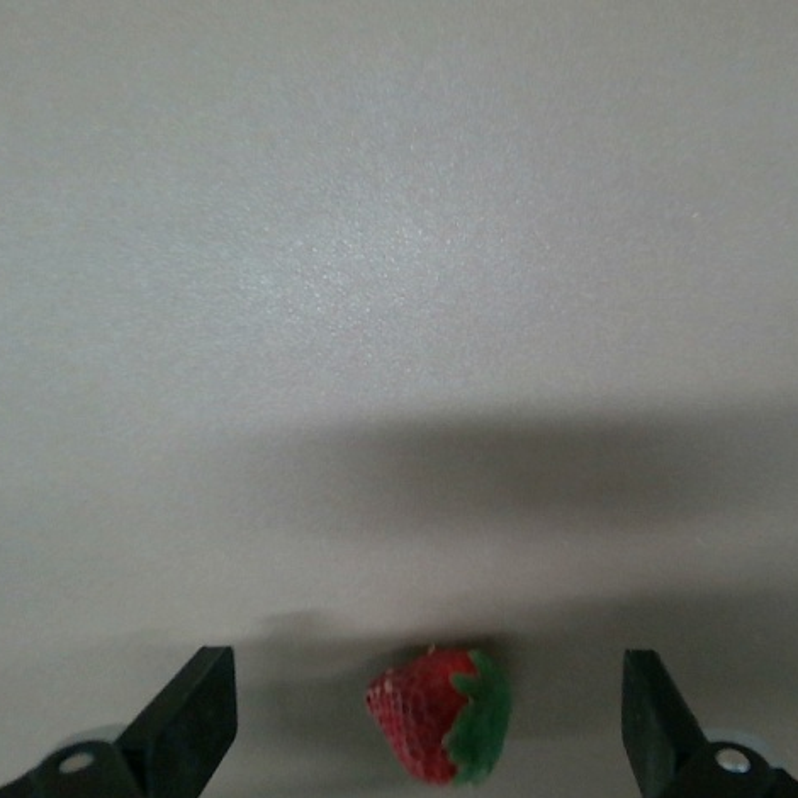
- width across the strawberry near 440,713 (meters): 0.032
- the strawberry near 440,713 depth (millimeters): 155
